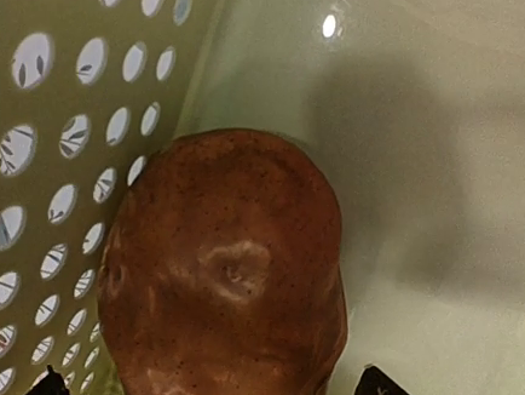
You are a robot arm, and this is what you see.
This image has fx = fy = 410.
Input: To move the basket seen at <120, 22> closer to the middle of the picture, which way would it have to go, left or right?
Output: right
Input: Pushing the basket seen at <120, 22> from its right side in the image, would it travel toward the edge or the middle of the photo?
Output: the edge
